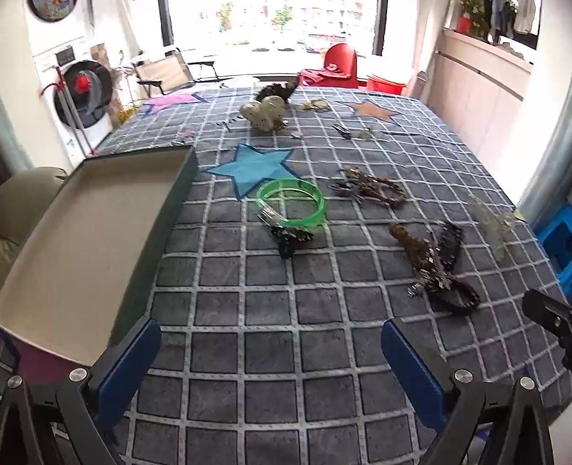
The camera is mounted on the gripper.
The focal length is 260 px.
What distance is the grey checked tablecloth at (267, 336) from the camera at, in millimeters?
Around 195 mm.
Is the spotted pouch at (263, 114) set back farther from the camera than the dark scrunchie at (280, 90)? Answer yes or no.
no
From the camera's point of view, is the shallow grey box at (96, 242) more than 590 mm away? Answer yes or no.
no
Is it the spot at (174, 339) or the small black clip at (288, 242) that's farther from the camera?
I think the small black clip at (288, 242).
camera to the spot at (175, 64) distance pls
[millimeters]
1453 mm.
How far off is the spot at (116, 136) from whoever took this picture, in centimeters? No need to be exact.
Roughly 44 cm from the viewpoint.
